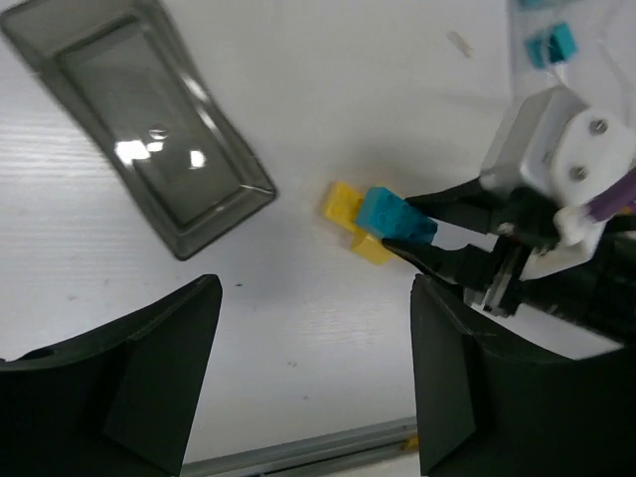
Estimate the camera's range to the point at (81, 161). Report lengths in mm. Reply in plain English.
From where the picture was taken, the point at (81, 161) is about 274 millimetres away.

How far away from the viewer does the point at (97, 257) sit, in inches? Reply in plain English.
The point at (97, 257) appears at a camera distance of 11.4 inches.

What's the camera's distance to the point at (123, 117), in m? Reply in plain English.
The depth of the point at (123, 117) is 0.278 metres.

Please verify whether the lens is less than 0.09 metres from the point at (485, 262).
No

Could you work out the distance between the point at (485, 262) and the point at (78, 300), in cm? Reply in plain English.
The segment joining the point at (485, 262) and the point at (78, 300) has a length of 28.3 centimetres.

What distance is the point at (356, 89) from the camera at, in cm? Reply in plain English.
Looking through the camera, the point at (356, 89) is about 33.4 centimetres away.

